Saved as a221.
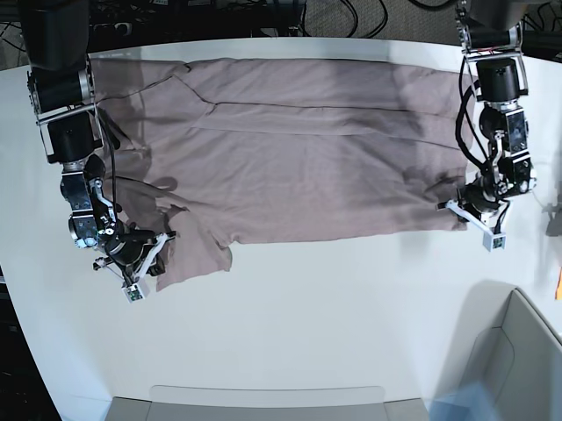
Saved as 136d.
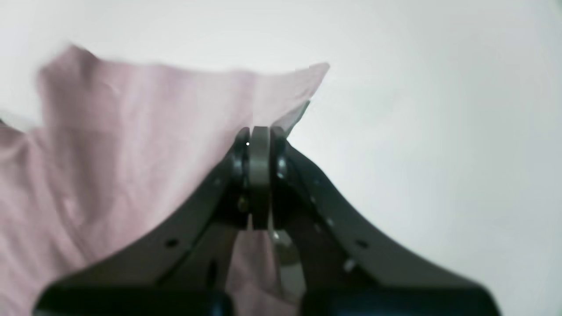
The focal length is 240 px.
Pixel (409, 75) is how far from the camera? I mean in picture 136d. 167 mm, roughly.
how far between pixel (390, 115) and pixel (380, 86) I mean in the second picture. approx 21 mm
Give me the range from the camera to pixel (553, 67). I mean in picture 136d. 165 mm.
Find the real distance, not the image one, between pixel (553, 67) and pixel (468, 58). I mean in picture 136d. roughly 61 mm
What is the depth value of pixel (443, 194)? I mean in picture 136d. Maybe 157 mm.
